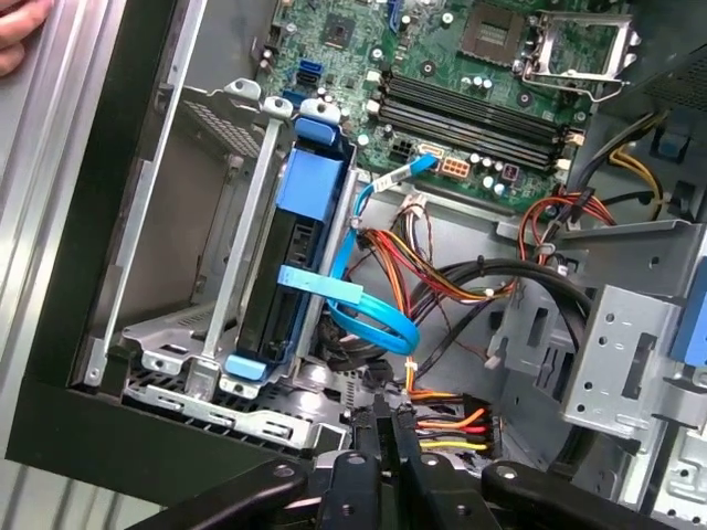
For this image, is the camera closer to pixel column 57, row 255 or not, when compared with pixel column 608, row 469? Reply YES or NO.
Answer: YES
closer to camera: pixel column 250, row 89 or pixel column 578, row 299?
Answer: pixel column 250, row 89
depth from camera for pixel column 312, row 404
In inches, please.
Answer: 9in
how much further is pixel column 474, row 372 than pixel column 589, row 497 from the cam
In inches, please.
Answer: 10in
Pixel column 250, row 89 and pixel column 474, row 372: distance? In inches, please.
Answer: 11in
